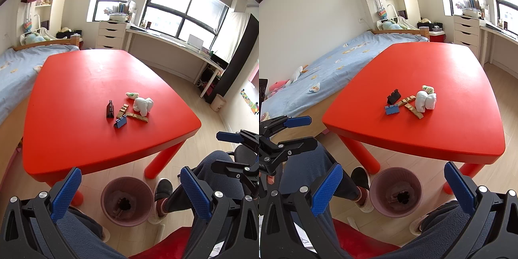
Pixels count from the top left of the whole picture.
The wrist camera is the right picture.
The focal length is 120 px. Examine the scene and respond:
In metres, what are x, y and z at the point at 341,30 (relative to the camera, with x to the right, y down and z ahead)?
(-0.691, -1.415, 1.233)

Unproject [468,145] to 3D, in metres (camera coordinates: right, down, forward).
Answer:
(0.154, 0.031, 0.200)

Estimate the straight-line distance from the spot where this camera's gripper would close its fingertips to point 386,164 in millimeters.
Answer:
619

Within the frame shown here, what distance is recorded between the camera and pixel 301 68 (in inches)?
46.05

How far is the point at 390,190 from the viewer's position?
1.950 ft

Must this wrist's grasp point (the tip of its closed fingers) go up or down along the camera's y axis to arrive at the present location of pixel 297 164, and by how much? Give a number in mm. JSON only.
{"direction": "down", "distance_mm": 44}

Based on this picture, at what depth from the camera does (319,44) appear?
1.20 metres

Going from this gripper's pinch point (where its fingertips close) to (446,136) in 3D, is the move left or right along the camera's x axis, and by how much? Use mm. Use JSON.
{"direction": "right", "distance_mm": 110}

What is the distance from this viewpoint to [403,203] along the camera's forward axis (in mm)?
538

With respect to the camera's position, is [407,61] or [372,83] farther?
[407,61]

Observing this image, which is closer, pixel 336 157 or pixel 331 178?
pixel 331 178

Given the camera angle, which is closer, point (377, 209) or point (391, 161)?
point (377, 209)

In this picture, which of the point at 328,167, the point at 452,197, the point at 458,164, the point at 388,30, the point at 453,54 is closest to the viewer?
the point at 328,167

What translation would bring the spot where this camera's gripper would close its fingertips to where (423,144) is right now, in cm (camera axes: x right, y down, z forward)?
(6.1, -0.8, 10.0)

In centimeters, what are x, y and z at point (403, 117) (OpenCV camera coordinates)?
(3.4, -2.7, 28.1)

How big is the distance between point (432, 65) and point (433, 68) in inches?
1.04

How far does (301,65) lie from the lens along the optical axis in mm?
1233

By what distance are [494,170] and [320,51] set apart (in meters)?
2.24

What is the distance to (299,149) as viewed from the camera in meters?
0.12

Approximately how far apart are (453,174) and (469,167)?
29.1 centimetres

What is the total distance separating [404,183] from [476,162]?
465 millimetres

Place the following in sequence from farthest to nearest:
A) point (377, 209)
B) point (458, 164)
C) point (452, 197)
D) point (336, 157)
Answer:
point (336, 157) > point (458, 164) > point (452, 197) > point (377, 209)

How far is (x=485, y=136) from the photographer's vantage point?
199 millimetres

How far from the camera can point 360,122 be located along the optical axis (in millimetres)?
303

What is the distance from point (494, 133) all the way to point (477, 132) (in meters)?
0.05

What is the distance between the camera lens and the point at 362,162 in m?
0.59

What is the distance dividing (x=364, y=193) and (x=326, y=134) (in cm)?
71.1
